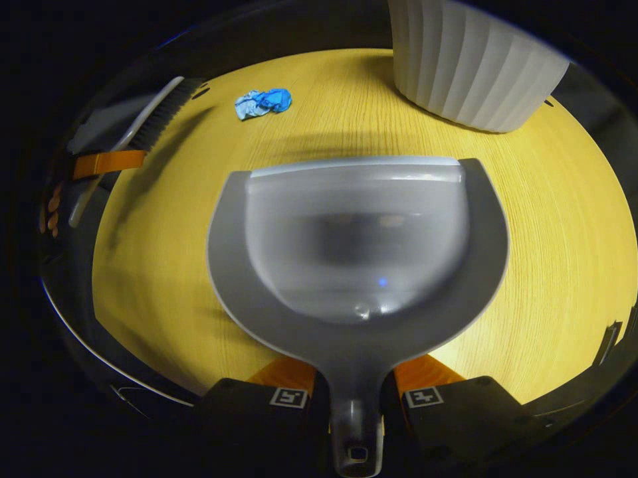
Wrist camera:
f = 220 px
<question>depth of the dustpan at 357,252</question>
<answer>14.3cm.</answer>
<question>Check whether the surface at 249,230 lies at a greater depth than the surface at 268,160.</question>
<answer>No.</answer>
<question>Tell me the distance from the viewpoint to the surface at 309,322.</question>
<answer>13.1cm.</answer>
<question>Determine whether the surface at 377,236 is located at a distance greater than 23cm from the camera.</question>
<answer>No.</answer>
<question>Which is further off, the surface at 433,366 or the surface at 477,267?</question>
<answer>The surface at 477,267.</answer>
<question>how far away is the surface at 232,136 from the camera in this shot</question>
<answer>22.2cm.</answer>
